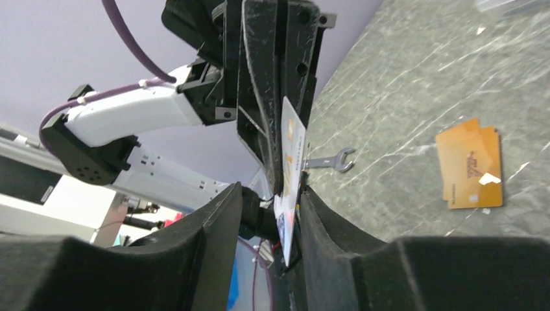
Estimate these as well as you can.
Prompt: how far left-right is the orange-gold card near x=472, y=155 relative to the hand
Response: 22.8 cm right.

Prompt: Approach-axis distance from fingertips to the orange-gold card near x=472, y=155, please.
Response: 12.6 cm.

